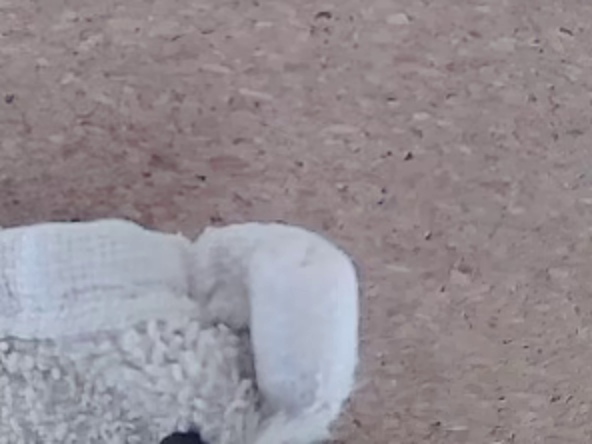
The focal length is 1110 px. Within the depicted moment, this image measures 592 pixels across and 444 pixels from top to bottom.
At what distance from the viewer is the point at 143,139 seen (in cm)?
10.4

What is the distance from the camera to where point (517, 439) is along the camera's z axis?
10.4 centimetres

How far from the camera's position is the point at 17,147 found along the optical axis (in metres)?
0.103

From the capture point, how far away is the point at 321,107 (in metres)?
0.104

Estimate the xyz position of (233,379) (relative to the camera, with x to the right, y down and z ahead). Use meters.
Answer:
(-0.006, 0.014, 0.101)

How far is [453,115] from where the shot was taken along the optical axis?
105 millimetres

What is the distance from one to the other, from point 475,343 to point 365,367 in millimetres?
11

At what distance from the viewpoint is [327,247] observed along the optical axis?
10.2cm

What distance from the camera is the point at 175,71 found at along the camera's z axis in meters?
0.104

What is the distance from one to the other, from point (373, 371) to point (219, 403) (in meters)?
0.015

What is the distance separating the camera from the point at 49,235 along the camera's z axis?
0.101m

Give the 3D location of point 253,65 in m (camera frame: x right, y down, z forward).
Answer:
(-0.004, -0.015, 0.104)

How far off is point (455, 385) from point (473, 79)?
0.097 ft

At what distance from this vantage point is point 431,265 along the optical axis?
0.104 metres

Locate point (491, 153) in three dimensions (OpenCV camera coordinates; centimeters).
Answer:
(1.9, -0.7, 10.5)
